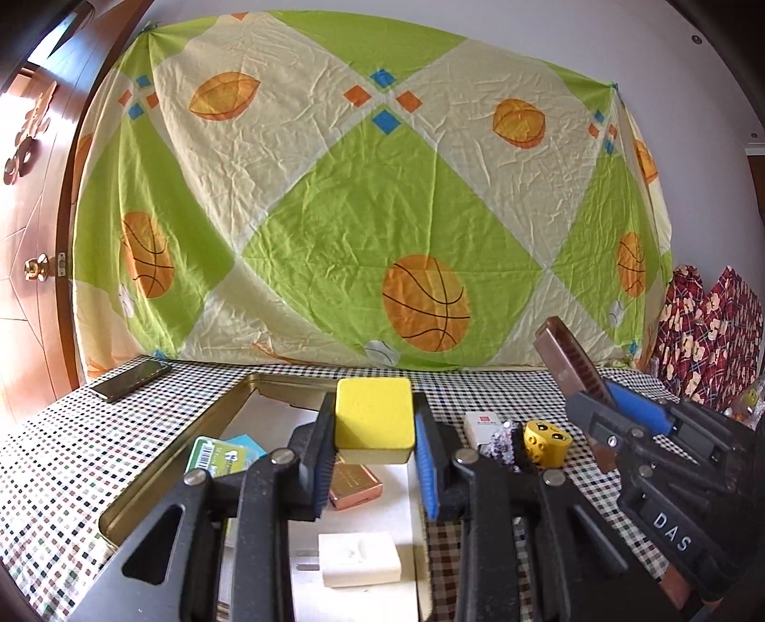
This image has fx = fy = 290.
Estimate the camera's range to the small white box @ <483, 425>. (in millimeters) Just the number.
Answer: 300
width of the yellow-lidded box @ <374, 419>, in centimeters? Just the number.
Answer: 2.8
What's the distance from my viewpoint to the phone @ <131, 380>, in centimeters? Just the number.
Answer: 34.7
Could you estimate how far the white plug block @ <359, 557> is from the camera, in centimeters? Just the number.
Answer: 13.3
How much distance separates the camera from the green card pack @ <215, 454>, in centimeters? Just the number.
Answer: 17.2
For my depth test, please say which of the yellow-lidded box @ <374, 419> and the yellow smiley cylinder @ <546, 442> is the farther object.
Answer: yellow smiley cylinder
